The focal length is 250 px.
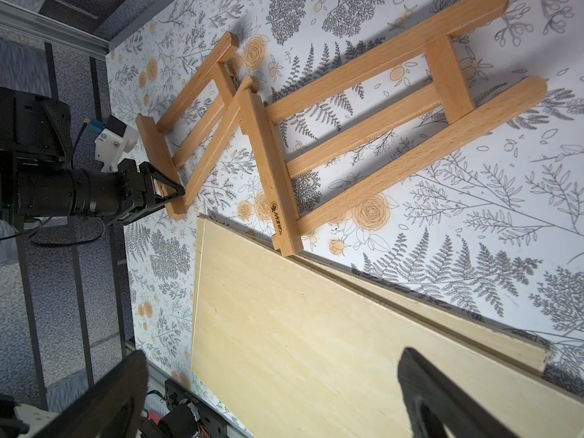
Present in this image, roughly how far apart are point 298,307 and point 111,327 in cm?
61.5

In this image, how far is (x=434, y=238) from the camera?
260 mm

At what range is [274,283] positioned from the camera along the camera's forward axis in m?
0.363

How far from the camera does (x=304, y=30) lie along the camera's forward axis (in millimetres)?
304

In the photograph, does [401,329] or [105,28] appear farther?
[105,28]

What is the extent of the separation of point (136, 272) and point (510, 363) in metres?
0.679

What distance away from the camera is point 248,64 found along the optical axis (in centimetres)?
35.2

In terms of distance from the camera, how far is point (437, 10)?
24.0 centimetres

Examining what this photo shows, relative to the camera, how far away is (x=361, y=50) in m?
0.276

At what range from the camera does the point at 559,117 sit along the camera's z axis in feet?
0.684

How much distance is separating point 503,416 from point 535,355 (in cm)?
6.3

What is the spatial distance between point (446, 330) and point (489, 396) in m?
0.060

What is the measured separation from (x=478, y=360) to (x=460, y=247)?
9.6 cm

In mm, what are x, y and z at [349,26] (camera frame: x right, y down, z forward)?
(60, -193, 278)

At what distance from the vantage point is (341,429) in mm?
330

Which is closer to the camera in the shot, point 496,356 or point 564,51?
point 564,51

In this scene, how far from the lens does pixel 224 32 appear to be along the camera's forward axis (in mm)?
368

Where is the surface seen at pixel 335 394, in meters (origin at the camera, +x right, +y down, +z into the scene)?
(0.054, 0.208, 0.330)

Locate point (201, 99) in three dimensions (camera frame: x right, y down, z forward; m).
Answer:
(-0.153, -0.186, 0.411)

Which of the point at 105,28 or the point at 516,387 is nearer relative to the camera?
the point at 516,387

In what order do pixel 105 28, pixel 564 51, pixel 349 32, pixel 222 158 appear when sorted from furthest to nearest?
pixel 105 28, pixel 222 158, pixel 349 32, pixel 564 51

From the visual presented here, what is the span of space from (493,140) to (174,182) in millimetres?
418

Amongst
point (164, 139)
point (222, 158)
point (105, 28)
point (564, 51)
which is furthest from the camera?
point (105, 28)
